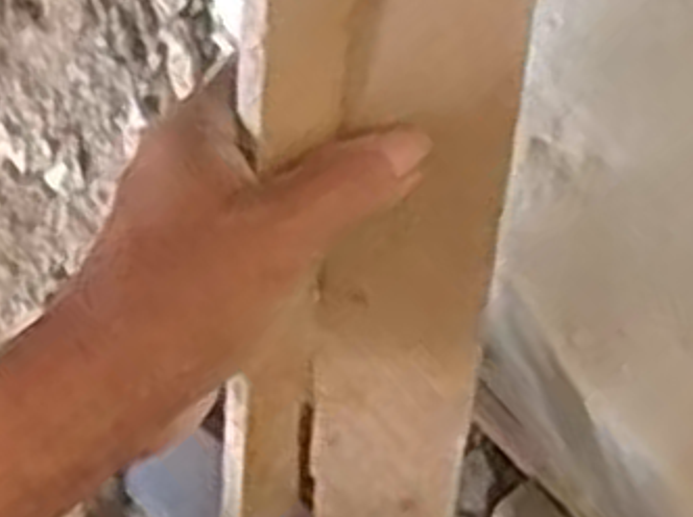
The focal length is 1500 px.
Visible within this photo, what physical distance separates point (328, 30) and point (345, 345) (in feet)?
0.346

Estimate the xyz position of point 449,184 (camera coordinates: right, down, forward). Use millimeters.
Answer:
(30, -22, 436)

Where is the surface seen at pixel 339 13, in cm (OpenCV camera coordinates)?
(-0.2, -6.6, 40.3)

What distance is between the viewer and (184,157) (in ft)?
1.321

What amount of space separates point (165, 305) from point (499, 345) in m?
0.241

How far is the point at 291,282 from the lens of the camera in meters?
0.394

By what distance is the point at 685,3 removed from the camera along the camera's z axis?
53.8cm

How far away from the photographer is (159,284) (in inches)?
15.22

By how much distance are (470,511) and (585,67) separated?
25.1cm

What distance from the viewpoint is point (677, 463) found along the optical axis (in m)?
0.502

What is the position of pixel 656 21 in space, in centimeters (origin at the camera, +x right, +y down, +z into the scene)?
(11.2, -8.6, 53.8)

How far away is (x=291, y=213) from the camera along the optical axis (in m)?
0.394

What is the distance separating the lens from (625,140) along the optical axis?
53.1 cm

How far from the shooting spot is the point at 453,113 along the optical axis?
422 millimetres

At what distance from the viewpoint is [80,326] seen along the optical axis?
15.07 inches
